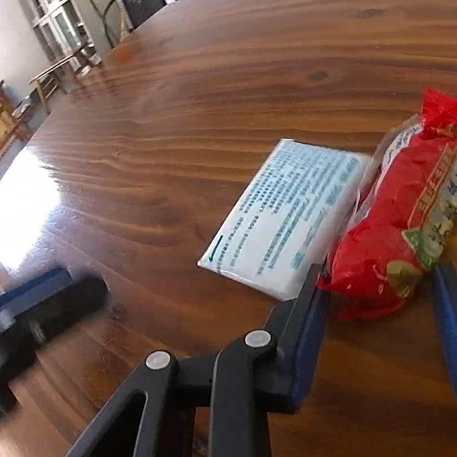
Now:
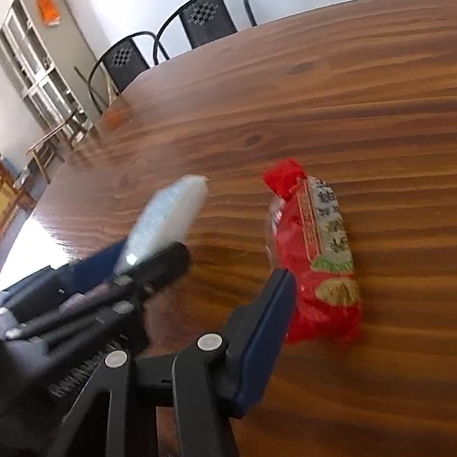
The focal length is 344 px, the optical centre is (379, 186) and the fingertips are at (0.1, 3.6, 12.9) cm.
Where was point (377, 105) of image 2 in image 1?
[455, 62]
